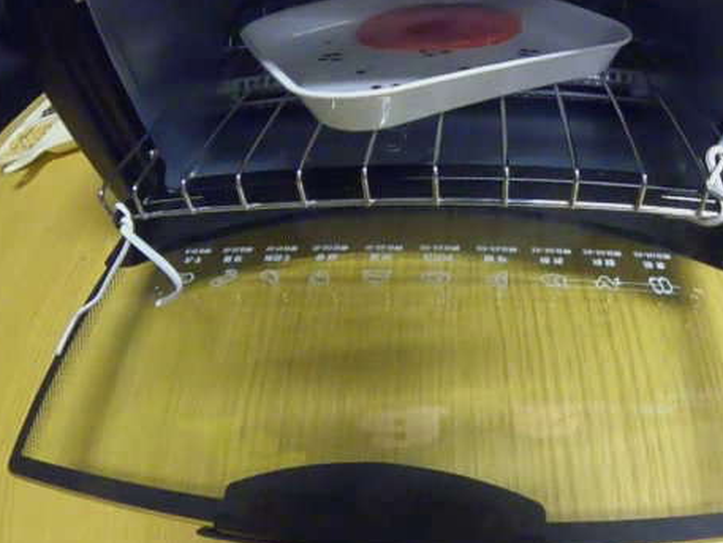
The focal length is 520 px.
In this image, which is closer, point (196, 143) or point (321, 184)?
point (321, 184)

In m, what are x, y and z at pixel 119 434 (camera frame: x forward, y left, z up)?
(0.189, 0.104, -0.071)

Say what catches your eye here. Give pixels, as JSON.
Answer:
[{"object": "round reddish slice", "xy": [439, 27]}, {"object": "wire rack", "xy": [426, 168]}, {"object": "glass door", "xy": [426, 388]}, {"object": "white tray", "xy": [552, 65]}]

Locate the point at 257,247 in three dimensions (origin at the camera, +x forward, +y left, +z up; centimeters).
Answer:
(24.3, 5.0, 1.4)

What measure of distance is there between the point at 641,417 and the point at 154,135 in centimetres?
23.6

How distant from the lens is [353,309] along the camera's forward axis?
212 mm

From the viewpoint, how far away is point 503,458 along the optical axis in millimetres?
157

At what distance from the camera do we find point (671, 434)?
0.150m

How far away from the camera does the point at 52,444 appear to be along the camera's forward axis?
18.9 cm

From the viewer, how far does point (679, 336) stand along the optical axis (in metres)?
0.177

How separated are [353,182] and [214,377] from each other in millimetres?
102

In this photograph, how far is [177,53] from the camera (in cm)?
21.5

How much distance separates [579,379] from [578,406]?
0.013 m

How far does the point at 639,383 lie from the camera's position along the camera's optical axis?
0.167m

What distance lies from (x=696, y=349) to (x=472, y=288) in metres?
0.097

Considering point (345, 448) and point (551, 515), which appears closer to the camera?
point (551, 515)

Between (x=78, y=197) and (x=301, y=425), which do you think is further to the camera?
(x=78, y=197)

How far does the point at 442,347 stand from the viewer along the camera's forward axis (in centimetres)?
19.3
